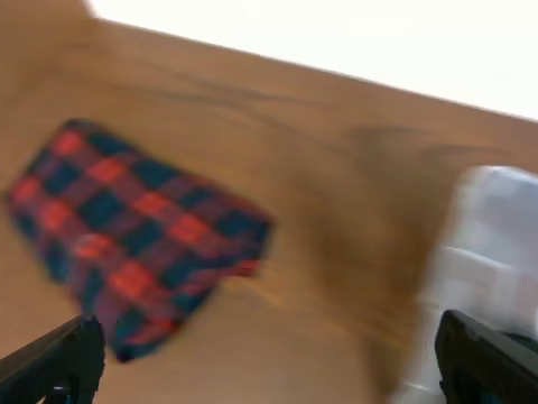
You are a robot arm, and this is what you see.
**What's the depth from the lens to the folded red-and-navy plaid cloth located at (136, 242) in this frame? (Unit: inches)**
Around 15.0in.

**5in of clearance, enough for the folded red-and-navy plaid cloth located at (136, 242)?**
No.

